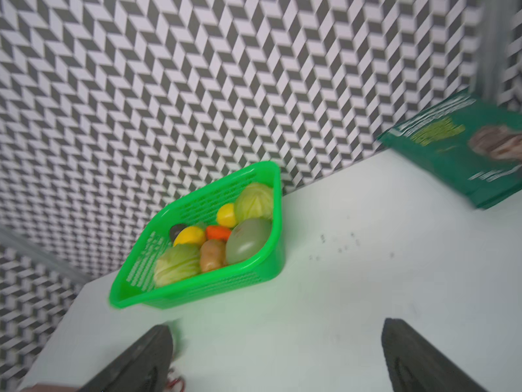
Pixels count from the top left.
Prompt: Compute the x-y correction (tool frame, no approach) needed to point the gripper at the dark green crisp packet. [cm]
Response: 32.0 cm to the right, 0.4 cm up.

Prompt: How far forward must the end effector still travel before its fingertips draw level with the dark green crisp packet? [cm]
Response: 26.3 cm.

